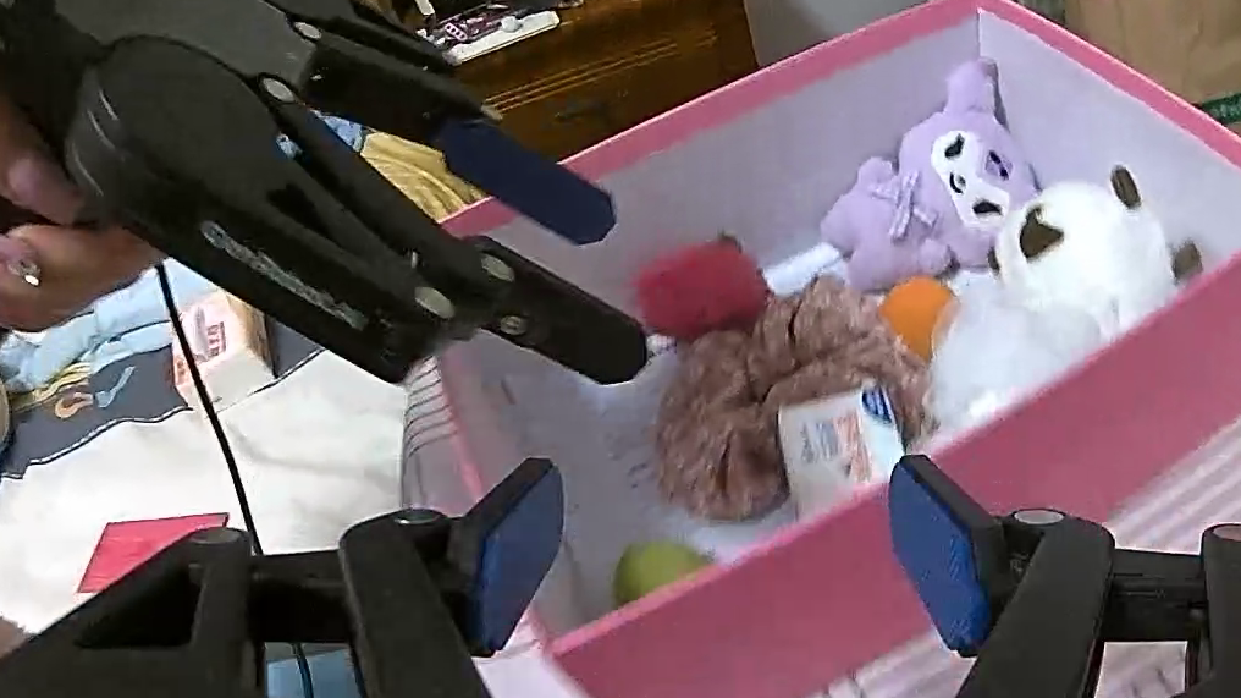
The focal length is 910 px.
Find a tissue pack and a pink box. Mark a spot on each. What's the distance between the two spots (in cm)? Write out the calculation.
Tissue pack: pixel (840, 441), depth: about 30.9 cm
Pink box: pixel (1102, 418), depth: about 26.1 cm
Gap in the image plane: about 7.7 cm
Depth gap = 30.9 - 26.1 = 4.8 cm
Distance = sqrt(gap in the image plane^2 + depth gap^2) = sqrt(7.7^2 + 4.8^2) = 9.1 cm
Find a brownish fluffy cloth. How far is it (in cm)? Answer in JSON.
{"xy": [761, 391], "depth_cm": 35.1}
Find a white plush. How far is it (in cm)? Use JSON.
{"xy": [1065, 269], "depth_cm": 32.0}
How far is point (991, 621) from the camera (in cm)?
10.5
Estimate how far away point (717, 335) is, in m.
0.369
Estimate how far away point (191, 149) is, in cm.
14.1
